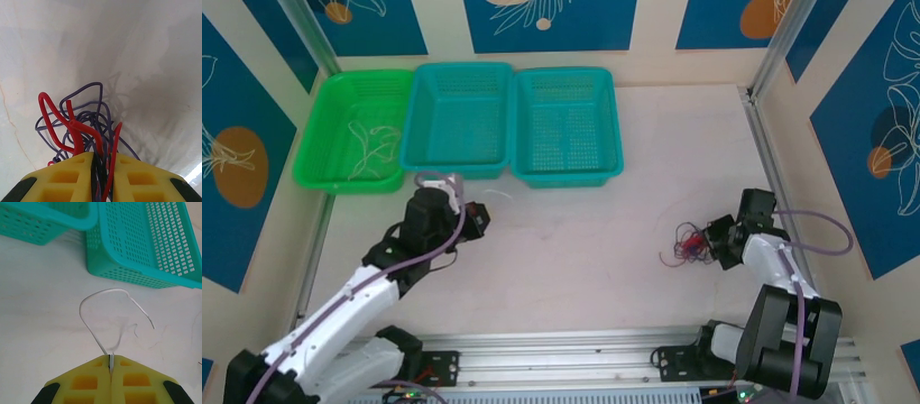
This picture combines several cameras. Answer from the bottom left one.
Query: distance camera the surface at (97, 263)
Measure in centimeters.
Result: Maybe 26.4 centimeters.
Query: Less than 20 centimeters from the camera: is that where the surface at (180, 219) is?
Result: No
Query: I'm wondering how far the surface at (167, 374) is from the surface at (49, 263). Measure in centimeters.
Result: About 31.1 centimeters, straight-line.
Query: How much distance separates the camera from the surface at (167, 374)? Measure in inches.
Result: Roughly 13.2 inches from the viewpoint.
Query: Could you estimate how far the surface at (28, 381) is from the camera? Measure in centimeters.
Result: Close to 20.6 centimeters.
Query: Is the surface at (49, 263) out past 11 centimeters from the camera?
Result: Yes
